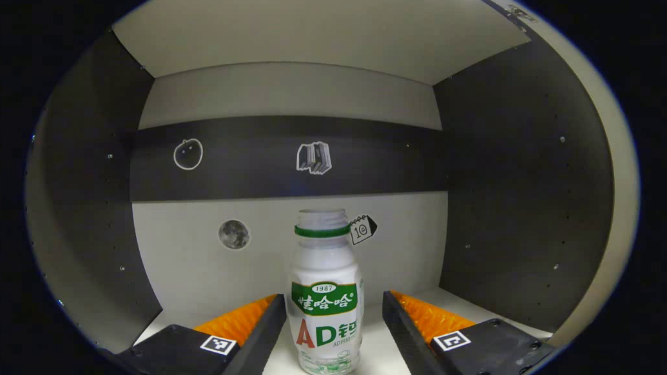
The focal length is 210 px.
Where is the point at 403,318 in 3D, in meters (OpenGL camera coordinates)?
(0.044, -0.091, -0.098)

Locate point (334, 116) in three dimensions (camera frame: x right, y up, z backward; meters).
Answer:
(0.002, 0.110, -0.265)

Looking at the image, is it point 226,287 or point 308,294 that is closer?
point 308,294

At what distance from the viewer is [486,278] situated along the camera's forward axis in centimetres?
21.2

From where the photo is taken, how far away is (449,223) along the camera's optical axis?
306 mm

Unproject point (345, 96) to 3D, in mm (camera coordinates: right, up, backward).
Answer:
(17, 150, -272)

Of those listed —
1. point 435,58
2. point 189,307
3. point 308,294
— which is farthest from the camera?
point 435,58

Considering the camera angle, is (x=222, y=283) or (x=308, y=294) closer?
(x=308, y=294)

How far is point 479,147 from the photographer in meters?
0.242

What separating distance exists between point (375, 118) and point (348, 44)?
13.2 cm

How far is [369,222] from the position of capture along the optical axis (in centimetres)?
27.2

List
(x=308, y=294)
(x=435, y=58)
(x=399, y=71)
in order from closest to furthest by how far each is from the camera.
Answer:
1. (x=308, y=294)
2. (x=435, y=58)
3. (x=399, y=71)

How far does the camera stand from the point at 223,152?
0.745 feet

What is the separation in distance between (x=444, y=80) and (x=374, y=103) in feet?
0.525

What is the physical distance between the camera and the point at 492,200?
22.2cm

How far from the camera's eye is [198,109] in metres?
0.220

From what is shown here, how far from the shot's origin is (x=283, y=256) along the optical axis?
24.1 centimetres

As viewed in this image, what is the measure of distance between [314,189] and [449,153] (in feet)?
0.772

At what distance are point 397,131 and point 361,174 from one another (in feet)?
0.322

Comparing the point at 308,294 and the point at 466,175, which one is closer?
the point at 308,294

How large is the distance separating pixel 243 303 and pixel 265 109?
30.3cm

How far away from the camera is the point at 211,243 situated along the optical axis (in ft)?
0.718

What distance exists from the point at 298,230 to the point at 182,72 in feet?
1.114
